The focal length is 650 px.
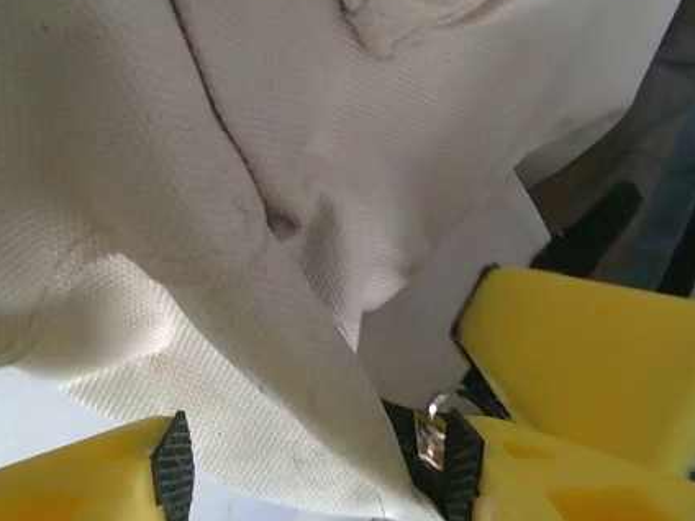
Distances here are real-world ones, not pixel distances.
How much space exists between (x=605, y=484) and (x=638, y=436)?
0.018 meters

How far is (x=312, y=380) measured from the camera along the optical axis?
0.329 ft

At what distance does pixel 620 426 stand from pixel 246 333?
0.174ft

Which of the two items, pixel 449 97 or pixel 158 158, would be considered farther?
pixel 449 97

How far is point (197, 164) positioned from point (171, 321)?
3.5 centimetres

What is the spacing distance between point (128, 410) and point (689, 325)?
93 mm

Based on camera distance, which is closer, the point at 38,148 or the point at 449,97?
the point at 38,148

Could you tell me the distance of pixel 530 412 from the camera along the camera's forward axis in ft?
0.325

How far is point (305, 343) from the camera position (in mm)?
99

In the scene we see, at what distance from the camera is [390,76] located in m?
0.108

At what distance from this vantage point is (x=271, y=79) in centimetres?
9.5

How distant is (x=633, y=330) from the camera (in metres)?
0.095

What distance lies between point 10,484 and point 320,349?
0.045 m

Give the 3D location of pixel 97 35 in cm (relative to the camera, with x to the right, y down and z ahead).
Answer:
(-2.9, -2.6, 7.2)

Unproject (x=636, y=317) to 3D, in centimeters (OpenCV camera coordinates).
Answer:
(4.1, 0.8, 9.5)

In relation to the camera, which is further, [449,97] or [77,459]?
[449,97]

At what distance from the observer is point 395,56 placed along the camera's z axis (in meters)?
0.107

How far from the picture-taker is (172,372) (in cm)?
11.6

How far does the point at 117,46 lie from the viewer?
7.3 centimetres

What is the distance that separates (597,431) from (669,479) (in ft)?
0.060

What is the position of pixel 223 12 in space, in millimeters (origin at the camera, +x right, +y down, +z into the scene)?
(-17, -33, 83)
